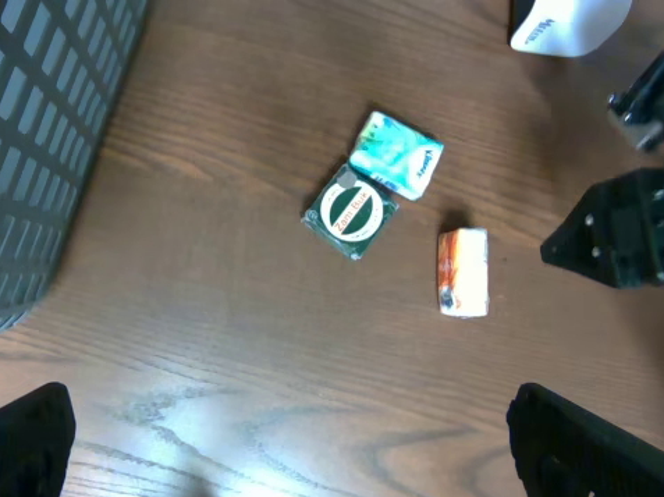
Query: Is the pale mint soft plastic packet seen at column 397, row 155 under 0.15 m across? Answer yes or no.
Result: yes
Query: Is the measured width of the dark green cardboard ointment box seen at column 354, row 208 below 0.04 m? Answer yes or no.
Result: no
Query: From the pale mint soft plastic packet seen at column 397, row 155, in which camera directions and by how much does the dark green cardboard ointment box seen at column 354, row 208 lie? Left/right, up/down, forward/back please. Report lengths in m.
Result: left by 0.038, down by 0.047, forward by 0.000
